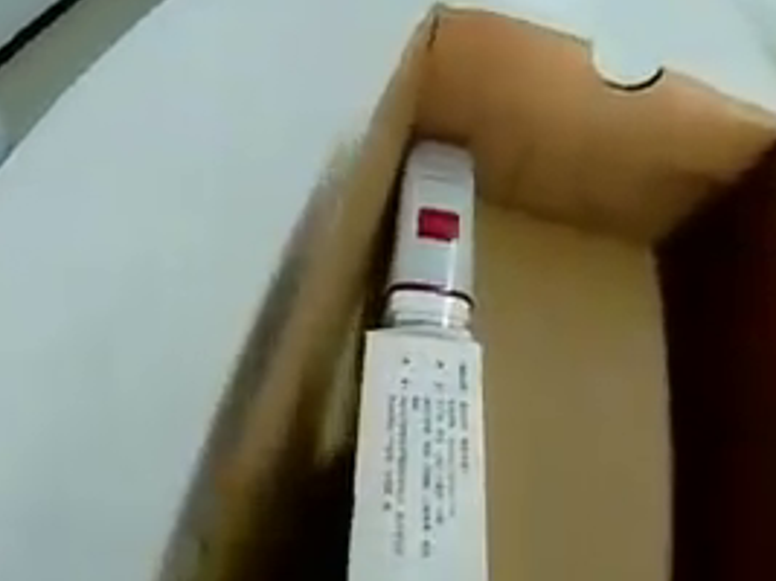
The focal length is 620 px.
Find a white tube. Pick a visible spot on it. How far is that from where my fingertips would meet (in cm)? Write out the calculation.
Where the fingertips would meet: at (467, 565), depth ≈ 12.8 cm
White tube: at (434, 233), depth ≈ 20.0 cm
Forward = object depth - fingertip depth = 20.0 - 12.8 = 7.2 cm
Right of the fingertips ≈ -0.5 cm
Down from the fingertips ≈ -8.2 cm
Total distance = √(forward² + right² + down²) = √(7.2² + (-0.5)² + (-8.2)²) = 10.9 cm
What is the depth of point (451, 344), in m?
0.139
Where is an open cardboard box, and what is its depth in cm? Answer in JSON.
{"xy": [739, 408], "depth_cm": 19.9}
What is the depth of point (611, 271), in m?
0.262
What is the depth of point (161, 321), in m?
0.209
